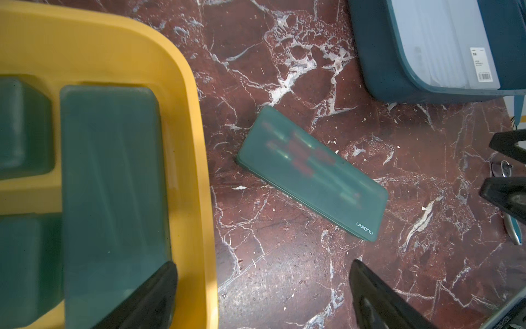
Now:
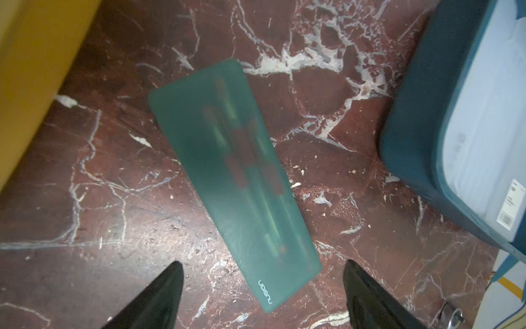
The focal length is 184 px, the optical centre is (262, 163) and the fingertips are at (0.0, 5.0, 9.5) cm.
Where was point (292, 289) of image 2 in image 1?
[379, 217]
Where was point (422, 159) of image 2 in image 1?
[401, 78]
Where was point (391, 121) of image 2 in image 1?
[366, 70]
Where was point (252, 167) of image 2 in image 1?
[309, 158]
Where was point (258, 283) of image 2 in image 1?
[357, 225]
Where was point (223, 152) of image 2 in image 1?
[289, 161]
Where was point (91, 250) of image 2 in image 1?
[252, 270]
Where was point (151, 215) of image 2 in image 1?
[269, 228]
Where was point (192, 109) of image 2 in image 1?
[261, 148]
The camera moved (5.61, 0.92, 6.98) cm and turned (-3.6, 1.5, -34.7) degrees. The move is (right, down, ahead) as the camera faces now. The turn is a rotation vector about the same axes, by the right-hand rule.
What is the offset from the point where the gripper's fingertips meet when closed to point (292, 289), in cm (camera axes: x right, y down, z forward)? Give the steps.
Same point in image 1: (379, 217)
Lens distortion: small
Without the rotation = (379, 217) rotated by (3.6, -1.5, 34.7) degrees = (324, 258)
Shift in x = 324 - 292 = 32 px
Pixels from centre = 324 - 262 = 62 px
Depth = (focal length * move right - pixels from centre * move ahead) / shift = (184 * 5.61 - 62 * 6.98) / 32 = (1032.24 - 432.76) / 32 = 599.48 / 32 = 18.7 cm
Right of the camera ≈ 3.0 cm
Down from the camera ≈ 12.0 cm
Offset = (right, down, depth) - fingertips = (3.0, 12.0, 18.7) - (0.0, 5.0, 9.5) = (3.0, 7.0, 9.2) cm
Between the fingers? no
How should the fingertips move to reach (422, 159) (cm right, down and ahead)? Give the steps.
Same point in image 1: (401, 78)
Lens distortion: small
Without the rotation = (401, 78) rotated by (3.6, -1.5, 34.7) degrees = (422, 160)
Shift in y = 160 - 159 = 1 px, too small to triangulate
Depth by eye ≈ 16.4 cm
Right of the camera = (x - centre x) * depth / focal length = (422 - 262) * 16.4 / 184 = 14.3 cm
Down from the camera = (y - centre y) * depth / focal length = (159 - 163) * 16.4 / 184 = -0.4 cm
Offset = (right, down, depth) - fingertips = (14.3, -0.4, 16.4) - (0.0, 5.0, 9.5) = (14.3, -5.4, 6.9) cm
Between the fingers? no
